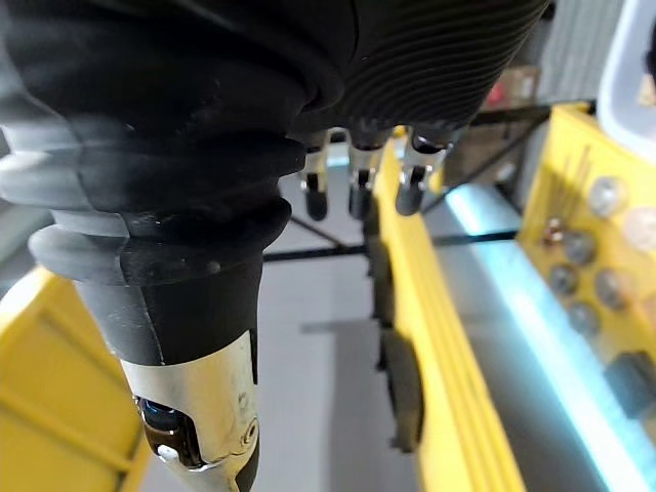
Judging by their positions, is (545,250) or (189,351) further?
(545,250)

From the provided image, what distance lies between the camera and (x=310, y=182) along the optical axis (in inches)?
6.43

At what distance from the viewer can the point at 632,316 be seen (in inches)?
24.34

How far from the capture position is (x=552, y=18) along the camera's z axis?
3.508 feet

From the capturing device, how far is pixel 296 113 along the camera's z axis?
6.6cm

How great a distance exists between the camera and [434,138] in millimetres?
141

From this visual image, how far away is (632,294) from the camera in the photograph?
2.010 feet

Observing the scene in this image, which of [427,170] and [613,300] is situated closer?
[427,170]

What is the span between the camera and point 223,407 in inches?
3.86

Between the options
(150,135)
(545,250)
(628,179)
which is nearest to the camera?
(150,135)

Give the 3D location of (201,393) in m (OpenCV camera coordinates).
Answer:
(-0.035, 0.039, 0.091)

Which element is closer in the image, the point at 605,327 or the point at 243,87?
the point at 243,87

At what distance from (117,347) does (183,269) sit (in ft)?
0.117

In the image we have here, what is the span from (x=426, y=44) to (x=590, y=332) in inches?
36.70

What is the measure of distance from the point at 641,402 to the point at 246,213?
0.900 metres

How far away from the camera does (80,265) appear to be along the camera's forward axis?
5.7cm

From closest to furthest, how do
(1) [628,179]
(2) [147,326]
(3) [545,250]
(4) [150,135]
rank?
(4) [150,135]
(2) [147,326]
(1) [628,179]
(3) [545,250]

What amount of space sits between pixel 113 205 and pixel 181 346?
42 millimetres

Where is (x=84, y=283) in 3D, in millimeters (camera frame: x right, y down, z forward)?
(-47, 5, 61)

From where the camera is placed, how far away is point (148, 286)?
63 millimetres

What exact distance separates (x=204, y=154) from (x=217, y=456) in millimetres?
98

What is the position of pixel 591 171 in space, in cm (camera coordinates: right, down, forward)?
(61.4, -20.0, 70.6)

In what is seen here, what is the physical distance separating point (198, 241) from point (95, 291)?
26 millimetres
